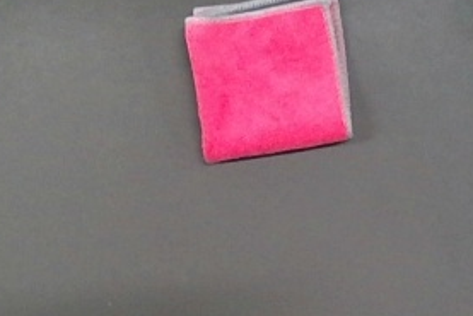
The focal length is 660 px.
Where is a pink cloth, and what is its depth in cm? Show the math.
Pixel: (268, 57)
Edge pixels: (259, 0), (281, 150)
Apparent span = sqrt((281 - 259)^2 + (150 - 0)^2) = 152 px
Real span ≈ 11.9 cm
Distance from the camera = focal length * real span / apparent span = 660 * 11.9 / 152 = 51.7 cm
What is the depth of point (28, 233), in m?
0.58
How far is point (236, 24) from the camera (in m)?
0.51
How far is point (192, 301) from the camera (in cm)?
57.3
